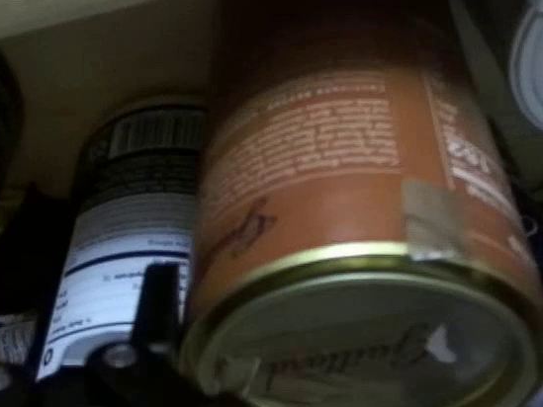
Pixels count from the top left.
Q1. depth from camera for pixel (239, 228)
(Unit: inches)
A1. I'd estimate 5.7 inches.

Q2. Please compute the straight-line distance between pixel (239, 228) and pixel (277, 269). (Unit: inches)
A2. Roughly 0.6 inches in a straight line.

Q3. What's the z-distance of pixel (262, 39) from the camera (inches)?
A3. It's 7.0 inches away.

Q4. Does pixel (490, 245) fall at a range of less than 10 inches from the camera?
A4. yes

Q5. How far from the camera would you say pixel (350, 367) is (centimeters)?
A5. Somewhere near 15.6 centimeters.

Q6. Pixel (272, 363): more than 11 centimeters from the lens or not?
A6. yes

